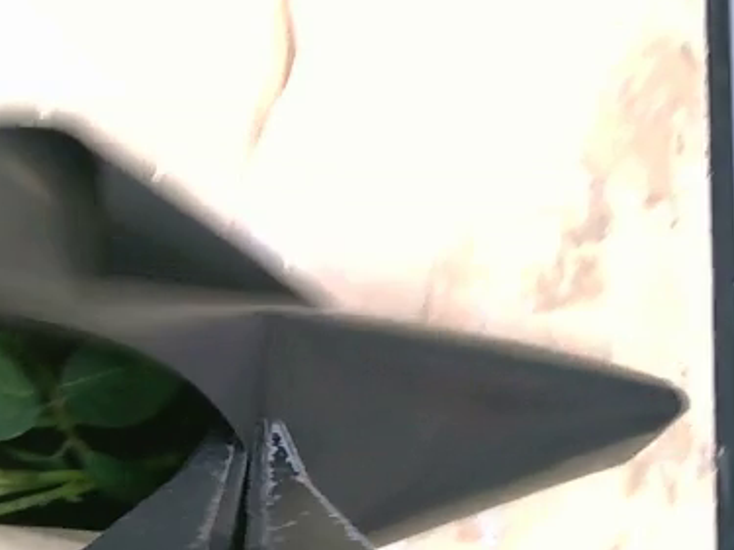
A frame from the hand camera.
**Question:** What's the camera depth reading for the spot at pixel 331,153, in millimeters? Return JSON.
**Answer:** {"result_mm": 361}

**Question:** Work out how far the spot at pixel 498,212 is from the spot at pixel 243,435. Use millimeters. Return JSON.
**Answer:** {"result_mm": 287}

**Question:** How far is the spot at pixel 312,269 from the spot at pixel 8,112, in millimeters? Return JSON.
**Answer:** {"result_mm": 144}

**Question:** Is the distance from the camera to the spot at pixel 312,269 greater than the distance to the spot at pixel 243,435? Return JSON.
**Answer:** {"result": true}

**Question:** depth of the spot at pixel 549,147
Use millimeters. Return JSON.
**Answer:** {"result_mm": 416}

**Question:** Let me know whether the spot at pixel 498,212 is farther from the camera than 200 mm. Return JSON.
**Answer:** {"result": true}

**Question:** Distance of the spot at pixel 186,77 from the lens, in millimeters? Return JSON.
**Answer:** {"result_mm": 337}

**Question:** What's the distance to the spot at pixel 8,112 from the camera position, in millimeters? Return JSON.
**Answer:** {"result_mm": 301}

